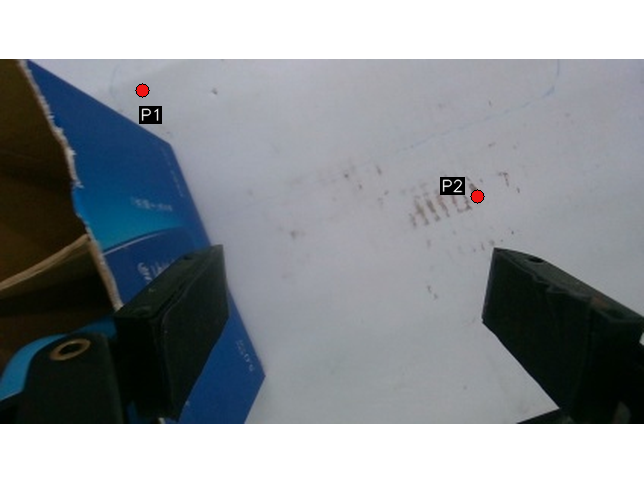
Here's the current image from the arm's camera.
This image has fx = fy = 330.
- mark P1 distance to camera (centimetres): 31.5
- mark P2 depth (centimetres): 32.0
